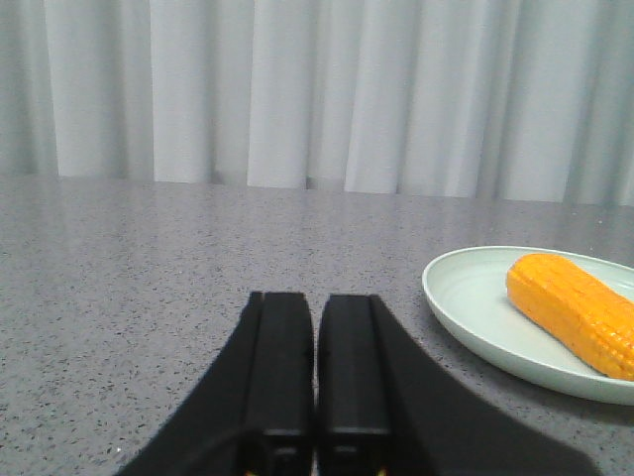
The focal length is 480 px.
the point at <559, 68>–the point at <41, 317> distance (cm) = 65.8
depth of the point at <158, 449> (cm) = 6.4
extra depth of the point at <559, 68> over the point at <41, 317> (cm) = 31.6
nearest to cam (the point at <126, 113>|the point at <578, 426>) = point at <578, 426>
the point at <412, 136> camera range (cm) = 71.7
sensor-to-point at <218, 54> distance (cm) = 69.9
